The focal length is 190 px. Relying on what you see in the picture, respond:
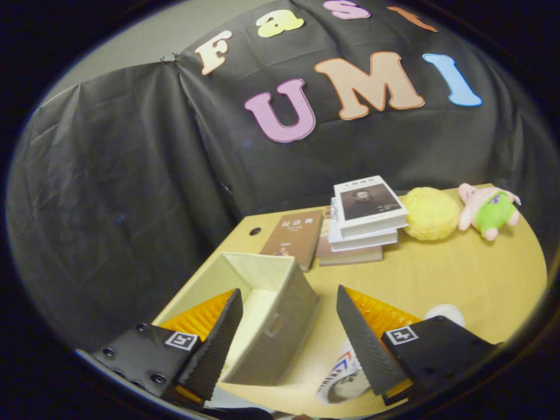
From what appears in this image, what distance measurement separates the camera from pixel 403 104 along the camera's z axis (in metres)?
0.52

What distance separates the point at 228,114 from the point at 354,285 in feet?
3.37

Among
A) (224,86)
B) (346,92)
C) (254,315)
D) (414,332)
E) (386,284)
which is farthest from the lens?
(224,86)

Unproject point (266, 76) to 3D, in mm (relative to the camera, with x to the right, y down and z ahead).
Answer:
(-74, -721, 687)

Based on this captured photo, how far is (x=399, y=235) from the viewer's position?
44.0 cm

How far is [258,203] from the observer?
3.645 feet

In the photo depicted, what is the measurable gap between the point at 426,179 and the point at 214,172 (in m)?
1.09

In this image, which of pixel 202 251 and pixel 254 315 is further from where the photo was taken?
pixel 202 251

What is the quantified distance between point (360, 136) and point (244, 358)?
2.783 feet

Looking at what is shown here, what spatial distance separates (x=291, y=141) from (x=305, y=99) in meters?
0.24

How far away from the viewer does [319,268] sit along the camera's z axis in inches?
18.36

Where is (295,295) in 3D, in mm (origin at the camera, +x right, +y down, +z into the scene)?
(23, 154, 272)

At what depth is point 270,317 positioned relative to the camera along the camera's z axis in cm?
21.0

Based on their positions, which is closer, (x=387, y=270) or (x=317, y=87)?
(x=387, y=270)

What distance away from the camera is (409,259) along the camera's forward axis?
36.3 cm

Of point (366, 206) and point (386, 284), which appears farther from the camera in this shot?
point (366, 206)

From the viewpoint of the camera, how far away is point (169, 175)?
0.87 metres

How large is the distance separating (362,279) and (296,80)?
0.88 meters

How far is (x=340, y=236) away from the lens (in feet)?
1.46

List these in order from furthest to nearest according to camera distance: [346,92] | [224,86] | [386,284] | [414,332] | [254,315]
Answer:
[224,86] → [346,92] → [254,315] → [386,284] → [414,332]

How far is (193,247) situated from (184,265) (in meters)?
0.13

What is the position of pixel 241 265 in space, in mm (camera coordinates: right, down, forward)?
(-86, 141, 403)

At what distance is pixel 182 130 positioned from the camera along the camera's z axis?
883 mm
